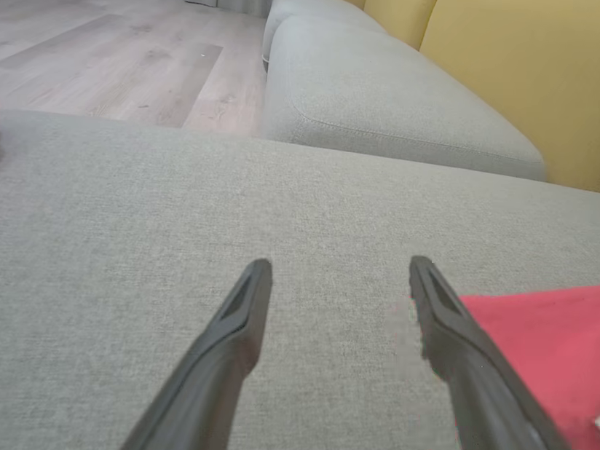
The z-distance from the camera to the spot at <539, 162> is 0.689 meters.
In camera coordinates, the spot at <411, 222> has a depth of 0.299 meters.
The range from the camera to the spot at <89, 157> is 0.313 meters.
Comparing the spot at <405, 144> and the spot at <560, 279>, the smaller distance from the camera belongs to the spot at <560, 279>.
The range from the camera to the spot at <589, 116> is 0.649 meters.
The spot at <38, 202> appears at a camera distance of 0.254 meters.
